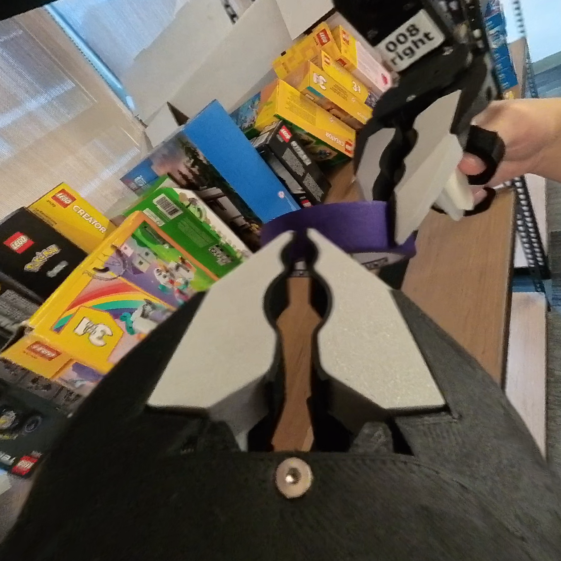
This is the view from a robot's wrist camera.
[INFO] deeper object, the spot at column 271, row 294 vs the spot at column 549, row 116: the spot at column 549, row 116
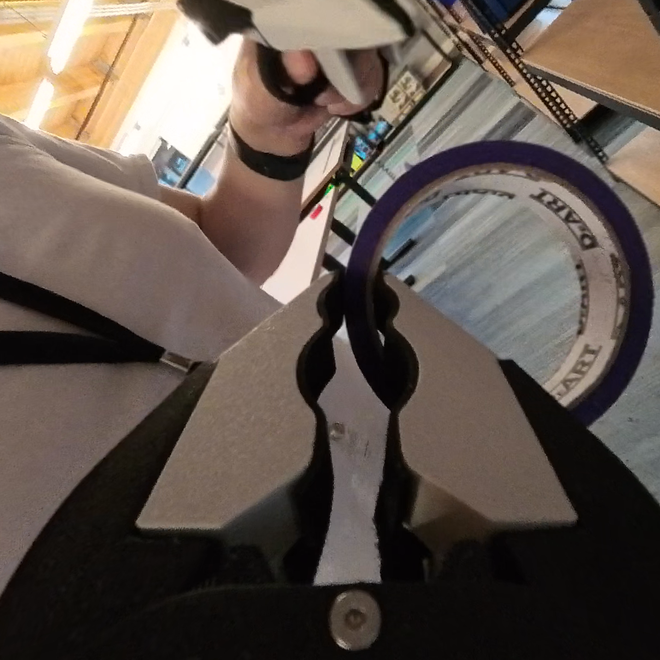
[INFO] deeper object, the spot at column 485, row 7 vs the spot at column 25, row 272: the spot at column 485, row 7
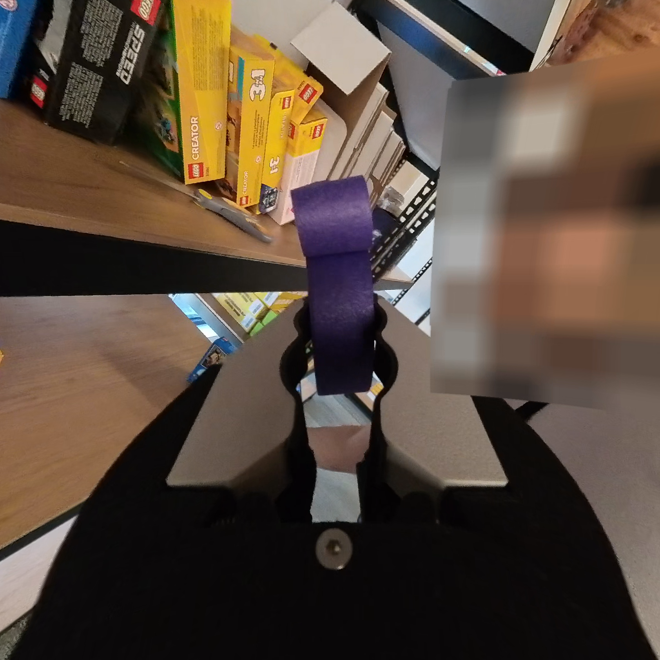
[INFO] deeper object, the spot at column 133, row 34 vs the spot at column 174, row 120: the spot at column 174, row 120
